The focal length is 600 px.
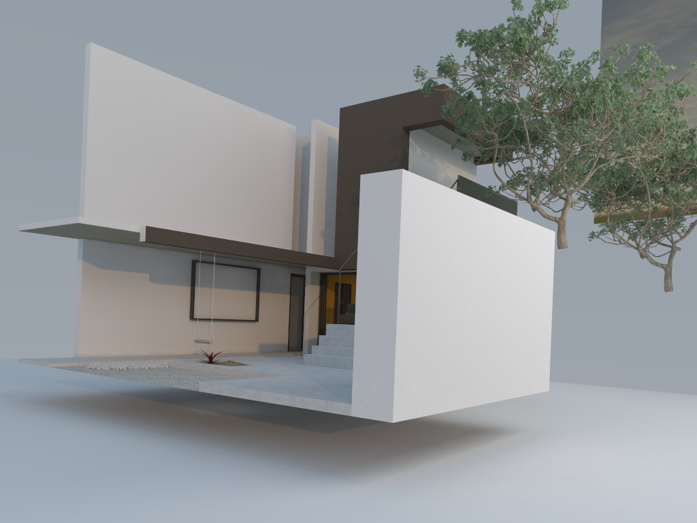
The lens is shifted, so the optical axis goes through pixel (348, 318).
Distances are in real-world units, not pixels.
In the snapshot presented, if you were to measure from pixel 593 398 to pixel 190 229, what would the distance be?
976cm

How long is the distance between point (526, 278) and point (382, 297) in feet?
10.4

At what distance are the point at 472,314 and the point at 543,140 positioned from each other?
5.59 meters

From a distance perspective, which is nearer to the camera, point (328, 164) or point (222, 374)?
point (222, 374)

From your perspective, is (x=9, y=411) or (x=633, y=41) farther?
(x=633, y=41)

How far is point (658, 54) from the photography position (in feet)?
68.5

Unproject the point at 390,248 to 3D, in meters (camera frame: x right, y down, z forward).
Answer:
(0.39, -0.66, 5.64)

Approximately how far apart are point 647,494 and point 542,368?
300 centimetres

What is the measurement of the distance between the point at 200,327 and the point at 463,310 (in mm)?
8010

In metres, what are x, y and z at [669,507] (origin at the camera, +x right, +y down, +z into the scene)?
(2.89, 1.71, 5.42)

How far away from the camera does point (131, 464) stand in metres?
6.19

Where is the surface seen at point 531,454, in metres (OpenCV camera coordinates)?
(2.27, 1.69, 7.44)

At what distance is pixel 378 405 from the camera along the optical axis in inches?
224

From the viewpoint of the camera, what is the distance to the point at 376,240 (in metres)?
5.74

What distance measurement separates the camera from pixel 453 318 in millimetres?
6461

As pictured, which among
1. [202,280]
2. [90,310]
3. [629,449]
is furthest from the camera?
[202,280]

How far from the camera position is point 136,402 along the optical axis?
10400 mm

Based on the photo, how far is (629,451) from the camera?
25.9 ft

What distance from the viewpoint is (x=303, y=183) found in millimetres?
16150

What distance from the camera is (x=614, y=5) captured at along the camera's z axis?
72.4 feet

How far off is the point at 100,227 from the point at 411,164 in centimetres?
683

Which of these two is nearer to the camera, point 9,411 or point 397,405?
point 397,405

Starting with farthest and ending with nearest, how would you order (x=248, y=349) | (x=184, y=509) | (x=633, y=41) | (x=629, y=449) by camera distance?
1. (x=633, y=41)
2. (x=248, y=349)
3. (x=629, y=449)
4. (x=184, y=509)
